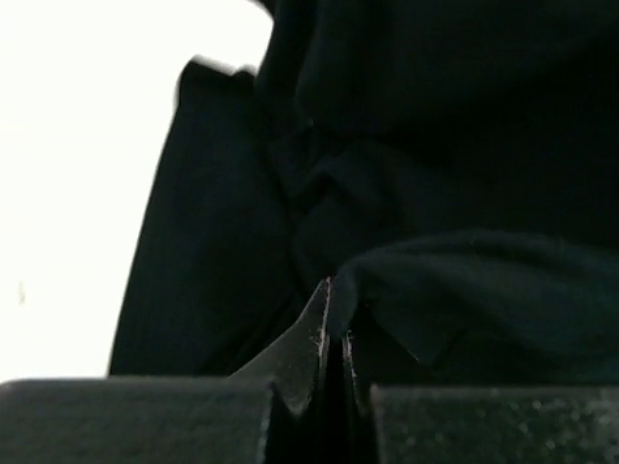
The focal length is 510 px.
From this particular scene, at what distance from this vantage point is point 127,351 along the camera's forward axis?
1.232 ft

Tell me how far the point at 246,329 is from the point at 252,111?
21.8cm

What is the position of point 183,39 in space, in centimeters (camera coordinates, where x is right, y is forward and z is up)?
(-13.1, 53.5, 20.0)

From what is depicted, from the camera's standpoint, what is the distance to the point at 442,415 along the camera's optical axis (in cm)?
3.3

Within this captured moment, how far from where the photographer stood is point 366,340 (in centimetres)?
9.8

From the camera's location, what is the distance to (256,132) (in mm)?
490

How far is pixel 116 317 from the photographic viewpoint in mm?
387

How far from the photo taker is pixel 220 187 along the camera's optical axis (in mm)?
454

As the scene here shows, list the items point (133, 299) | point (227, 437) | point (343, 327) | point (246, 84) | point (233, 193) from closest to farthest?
point (227, 437) < point (343, 327) < point (133, 299) < point (233, 193) < point (246, 84)

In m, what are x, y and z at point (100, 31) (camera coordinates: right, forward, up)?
(-0.205, 0.512, 0.197)

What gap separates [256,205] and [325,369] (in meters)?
0.372

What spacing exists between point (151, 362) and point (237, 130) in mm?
225

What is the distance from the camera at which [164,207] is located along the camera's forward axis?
435mm

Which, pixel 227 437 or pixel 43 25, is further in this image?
pixel 43 25

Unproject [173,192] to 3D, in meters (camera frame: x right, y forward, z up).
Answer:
(-0.115, 0.443, 0.034)

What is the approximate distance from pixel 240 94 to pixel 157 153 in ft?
0.341

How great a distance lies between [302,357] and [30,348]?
13.29 inches

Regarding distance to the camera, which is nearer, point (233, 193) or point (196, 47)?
point (233, 193)

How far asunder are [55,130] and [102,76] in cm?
7.5

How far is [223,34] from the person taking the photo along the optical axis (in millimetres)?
554

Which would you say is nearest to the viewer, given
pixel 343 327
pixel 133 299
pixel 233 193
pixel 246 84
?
pixel 343 327

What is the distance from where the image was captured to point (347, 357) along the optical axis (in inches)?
3.55

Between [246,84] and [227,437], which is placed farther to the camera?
[246,84]
